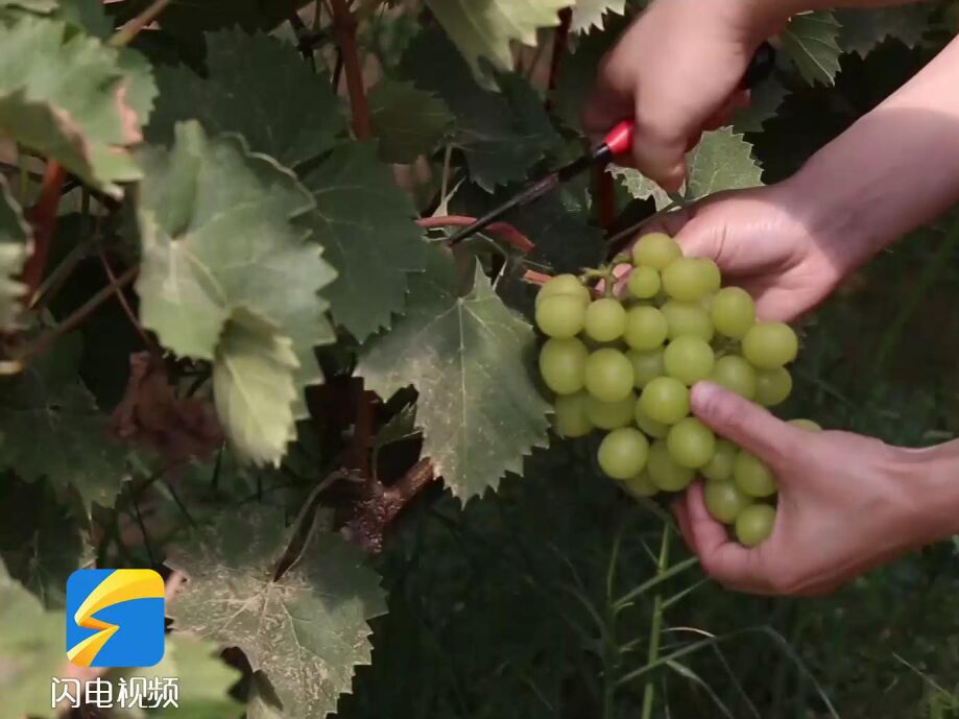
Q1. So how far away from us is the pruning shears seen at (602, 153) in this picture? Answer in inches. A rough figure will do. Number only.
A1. 40

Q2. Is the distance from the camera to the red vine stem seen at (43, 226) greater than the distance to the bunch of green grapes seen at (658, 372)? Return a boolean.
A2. False

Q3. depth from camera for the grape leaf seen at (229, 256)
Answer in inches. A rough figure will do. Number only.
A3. 32

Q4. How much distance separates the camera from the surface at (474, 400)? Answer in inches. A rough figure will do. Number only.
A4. 37

